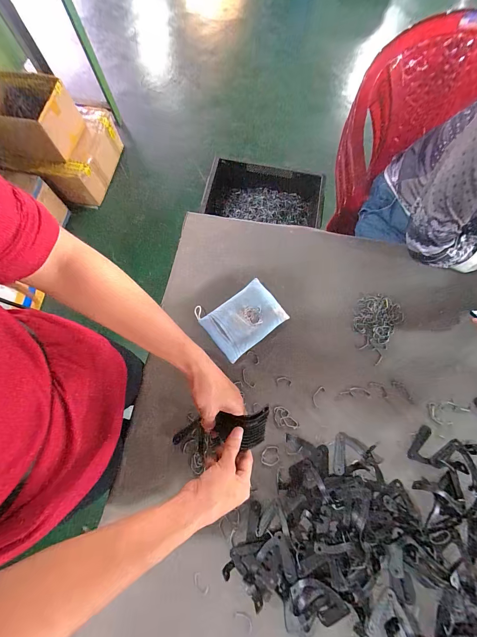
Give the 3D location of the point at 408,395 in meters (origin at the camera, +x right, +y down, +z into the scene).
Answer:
(0.361, 0.162, 0.576)

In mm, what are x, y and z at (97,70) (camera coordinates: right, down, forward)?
(-712, -1249, 1370)

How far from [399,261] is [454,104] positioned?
73.6 cm

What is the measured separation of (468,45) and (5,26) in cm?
178.5

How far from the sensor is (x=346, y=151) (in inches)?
36.60

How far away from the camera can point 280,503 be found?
1.694ft

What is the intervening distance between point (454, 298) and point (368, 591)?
0.62 metres

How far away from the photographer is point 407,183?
73.4 centimetres

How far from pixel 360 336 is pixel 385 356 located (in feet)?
0.22

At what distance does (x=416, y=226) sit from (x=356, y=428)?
0.47 metres

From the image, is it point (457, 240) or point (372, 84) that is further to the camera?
point (372, 84)

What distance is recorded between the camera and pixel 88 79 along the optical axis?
1.82 m

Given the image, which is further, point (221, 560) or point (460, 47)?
point (460, 47)

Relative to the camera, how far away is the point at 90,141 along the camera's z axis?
1.32 metres

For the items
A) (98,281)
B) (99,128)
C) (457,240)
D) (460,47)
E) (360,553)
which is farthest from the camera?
(99,128)

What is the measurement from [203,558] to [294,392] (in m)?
0.34

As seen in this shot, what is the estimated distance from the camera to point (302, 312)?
2.072ft

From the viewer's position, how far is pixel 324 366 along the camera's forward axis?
0.59 m

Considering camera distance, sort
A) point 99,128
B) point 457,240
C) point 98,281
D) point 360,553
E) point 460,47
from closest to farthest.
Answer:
point 98,281 < point 360,553 < point 457,240 < point 460,47 < point 99,128

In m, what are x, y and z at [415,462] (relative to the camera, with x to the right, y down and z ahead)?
(0.349, 0.283, 0.536)

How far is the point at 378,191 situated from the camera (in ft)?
2.66

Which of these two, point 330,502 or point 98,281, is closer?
point 98,281

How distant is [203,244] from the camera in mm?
695
